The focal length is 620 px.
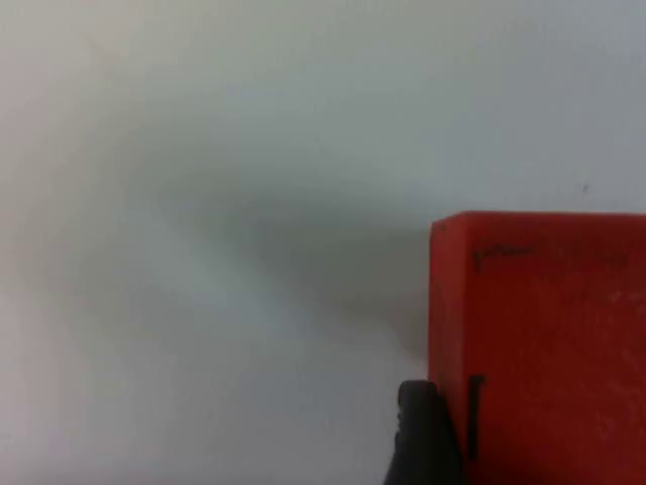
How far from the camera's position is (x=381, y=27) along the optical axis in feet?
0.538

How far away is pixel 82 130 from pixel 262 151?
0.049 meters

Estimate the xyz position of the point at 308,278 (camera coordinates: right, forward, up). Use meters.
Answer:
(-0.005, 0.167, -0.007)

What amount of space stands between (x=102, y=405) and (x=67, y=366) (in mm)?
14

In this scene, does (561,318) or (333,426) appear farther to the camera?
(333,426)

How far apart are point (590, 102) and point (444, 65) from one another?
0.039 meters

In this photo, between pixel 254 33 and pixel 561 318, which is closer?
pixel 561 318

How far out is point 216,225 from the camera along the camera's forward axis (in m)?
0.167

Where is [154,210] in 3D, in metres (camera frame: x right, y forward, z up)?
(-0.047, 0.168, 0.012)

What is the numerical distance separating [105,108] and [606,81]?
13.2 centimetres

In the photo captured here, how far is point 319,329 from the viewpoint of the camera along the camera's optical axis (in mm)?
167

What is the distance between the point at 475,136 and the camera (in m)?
0.164

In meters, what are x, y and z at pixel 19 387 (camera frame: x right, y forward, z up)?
(-0.084, 0.171, -0.037)

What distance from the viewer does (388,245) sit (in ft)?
0.542

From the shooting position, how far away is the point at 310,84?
16.5 cm

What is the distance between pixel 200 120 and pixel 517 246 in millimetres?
105

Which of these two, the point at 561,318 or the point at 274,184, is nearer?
the point at 561,318

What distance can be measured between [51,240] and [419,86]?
10.7 centimetres

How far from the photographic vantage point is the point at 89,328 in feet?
0.557

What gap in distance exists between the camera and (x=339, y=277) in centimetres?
16.6

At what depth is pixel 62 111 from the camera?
169mm
